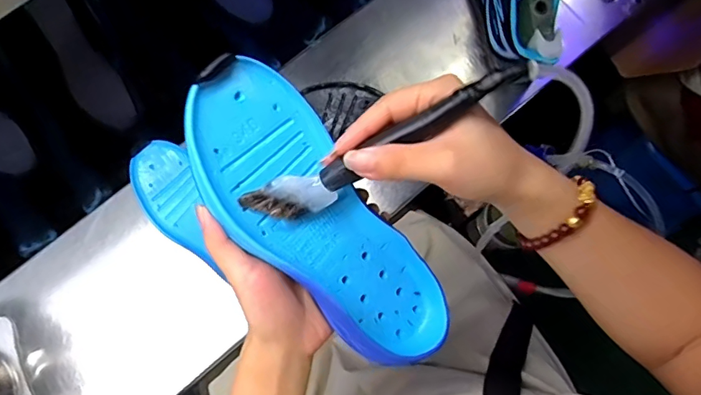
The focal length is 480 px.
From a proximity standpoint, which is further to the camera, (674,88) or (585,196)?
(674,88)

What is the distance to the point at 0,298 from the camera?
54.9cm

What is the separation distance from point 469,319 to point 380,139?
336 mm

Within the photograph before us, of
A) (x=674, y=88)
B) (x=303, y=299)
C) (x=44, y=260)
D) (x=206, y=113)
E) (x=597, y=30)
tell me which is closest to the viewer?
(x=206, y=113)

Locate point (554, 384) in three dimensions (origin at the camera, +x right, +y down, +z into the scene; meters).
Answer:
(0.210, 0.193, 0.504)

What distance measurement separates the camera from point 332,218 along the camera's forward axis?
1.077ft

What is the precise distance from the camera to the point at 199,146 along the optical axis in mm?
284

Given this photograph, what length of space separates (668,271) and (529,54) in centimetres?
33.1

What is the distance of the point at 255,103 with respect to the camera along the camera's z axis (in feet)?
0.991

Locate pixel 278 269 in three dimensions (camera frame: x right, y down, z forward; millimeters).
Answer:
(-47, 47, 313)

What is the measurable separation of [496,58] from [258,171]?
420 mm

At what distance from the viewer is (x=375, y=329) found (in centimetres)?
33.6

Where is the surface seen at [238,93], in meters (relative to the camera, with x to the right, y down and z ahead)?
(-0.069, -0.064, 0.297)

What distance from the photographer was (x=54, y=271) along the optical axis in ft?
1.805

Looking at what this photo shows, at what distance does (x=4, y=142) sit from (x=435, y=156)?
602 mm

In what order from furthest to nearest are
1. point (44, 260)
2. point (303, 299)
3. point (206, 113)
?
point (44, 260) > point (303, 299) > point (206, 113)

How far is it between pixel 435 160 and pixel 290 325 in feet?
0.479

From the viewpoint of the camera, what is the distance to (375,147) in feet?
0.883

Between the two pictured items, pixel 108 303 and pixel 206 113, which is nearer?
pixel 206 113

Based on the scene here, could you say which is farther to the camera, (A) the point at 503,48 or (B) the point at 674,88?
(B) the point at 674,88

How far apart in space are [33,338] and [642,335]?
612 millimetres

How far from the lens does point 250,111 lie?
0.302 m

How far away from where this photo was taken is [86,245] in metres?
0.556
